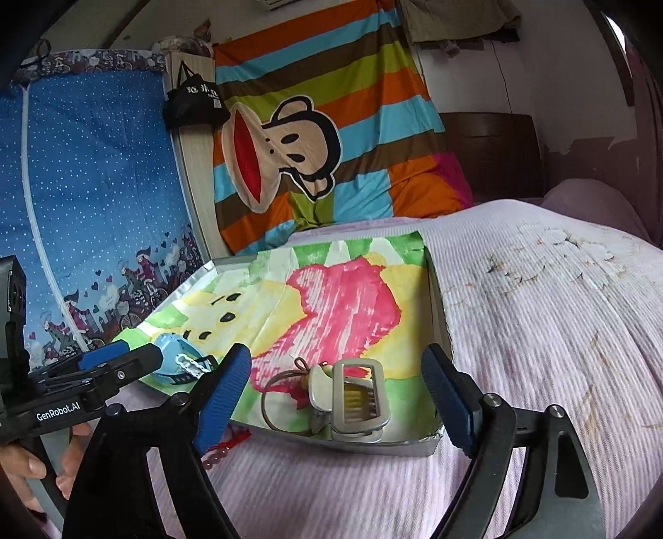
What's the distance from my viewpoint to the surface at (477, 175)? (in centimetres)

~119.9 cm

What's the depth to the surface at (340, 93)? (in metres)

~1.180 m

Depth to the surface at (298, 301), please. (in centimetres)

~30.7 cm

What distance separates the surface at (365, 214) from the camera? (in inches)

~42.8 in

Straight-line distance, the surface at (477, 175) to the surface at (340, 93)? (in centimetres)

~91.1 cm

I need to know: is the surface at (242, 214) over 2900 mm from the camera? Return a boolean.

false

